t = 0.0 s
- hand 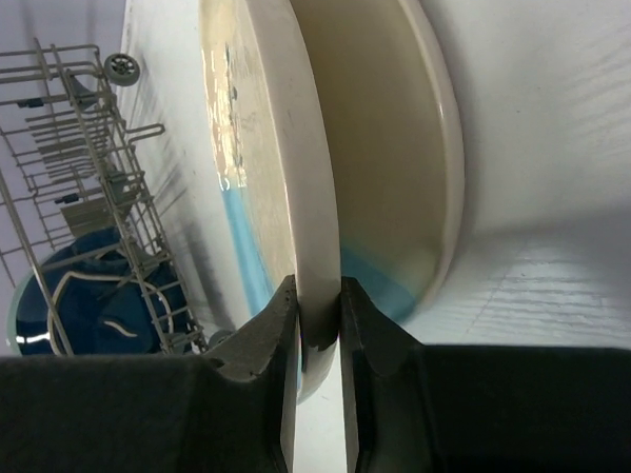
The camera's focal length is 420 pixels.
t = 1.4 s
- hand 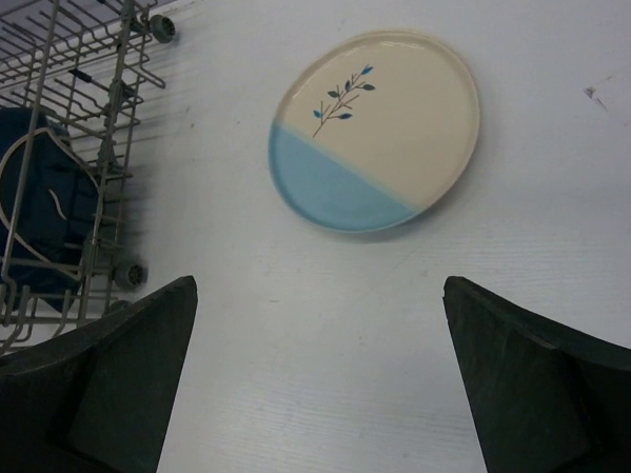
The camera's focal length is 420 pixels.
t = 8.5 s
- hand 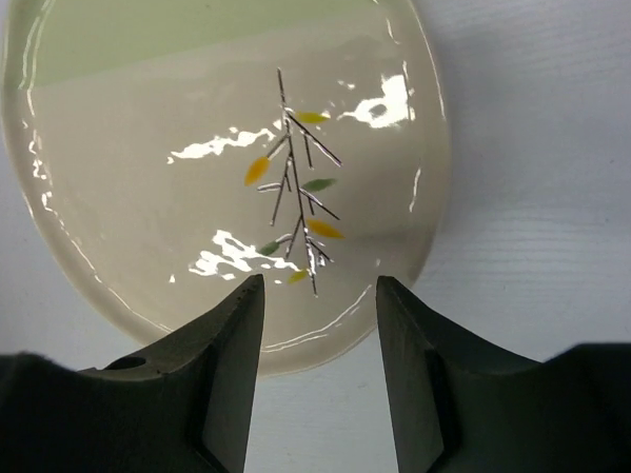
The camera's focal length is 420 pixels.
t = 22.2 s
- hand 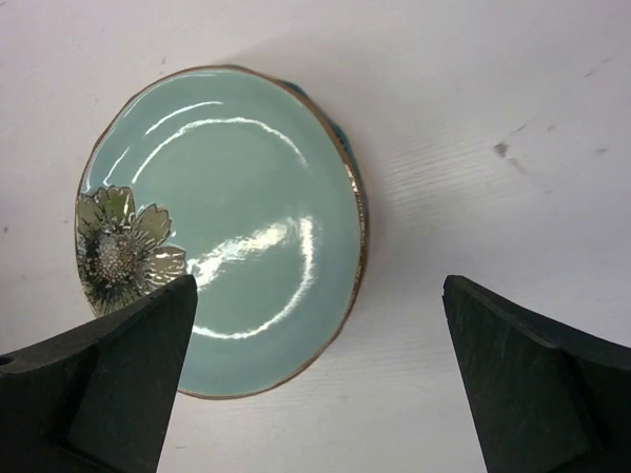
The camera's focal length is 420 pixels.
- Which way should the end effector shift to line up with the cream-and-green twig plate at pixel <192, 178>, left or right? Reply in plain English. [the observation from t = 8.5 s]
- The answer is left.
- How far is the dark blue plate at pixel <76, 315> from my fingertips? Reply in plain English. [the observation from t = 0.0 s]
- roughly 0.36 m
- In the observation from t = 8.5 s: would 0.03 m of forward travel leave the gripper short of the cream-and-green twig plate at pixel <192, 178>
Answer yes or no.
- yes
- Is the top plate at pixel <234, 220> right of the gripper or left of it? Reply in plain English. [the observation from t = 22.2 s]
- From what I can see, left.
